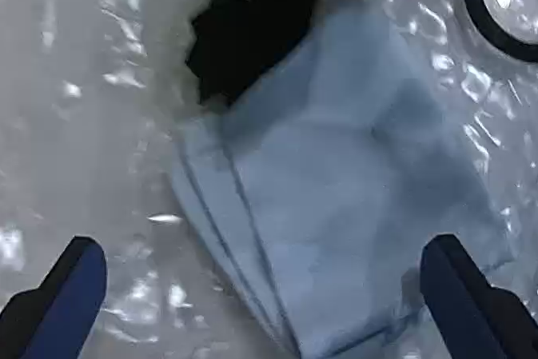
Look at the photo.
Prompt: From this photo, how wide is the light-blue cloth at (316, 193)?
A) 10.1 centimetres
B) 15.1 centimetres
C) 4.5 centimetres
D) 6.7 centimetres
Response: D) 6.7 centimetres

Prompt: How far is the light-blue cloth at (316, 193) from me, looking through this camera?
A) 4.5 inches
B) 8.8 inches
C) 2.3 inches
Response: A) 4.5 inches

